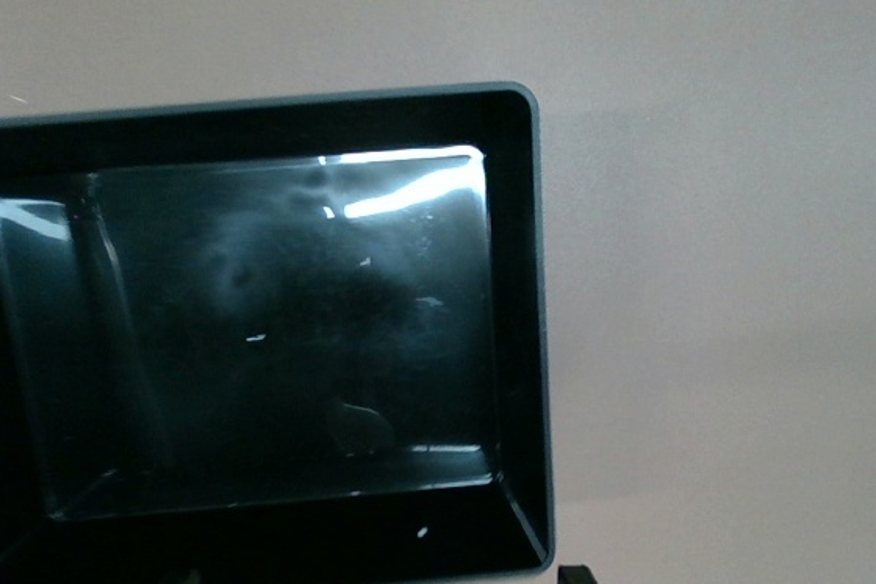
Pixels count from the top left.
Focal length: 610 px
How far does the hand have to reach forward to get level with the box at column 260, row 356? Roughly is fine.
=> The approach depth from the fingertips to the box at column 260, row 356 is about 23 centimeters.
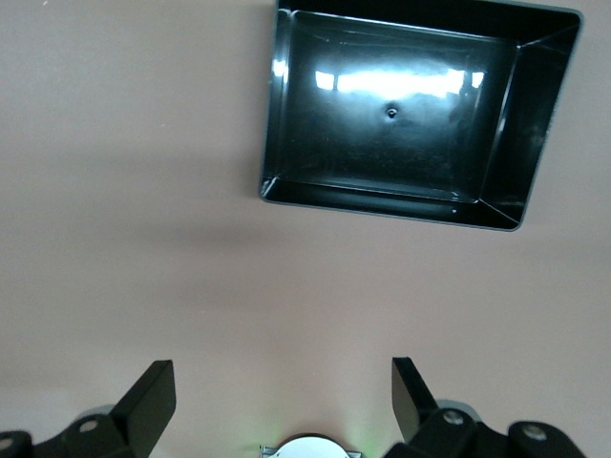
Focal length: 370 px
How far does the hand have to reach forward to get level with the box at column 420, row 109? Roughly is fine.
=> The approach depth from the fingertips to the box at column 420, row 109 is about 36 centimeters.
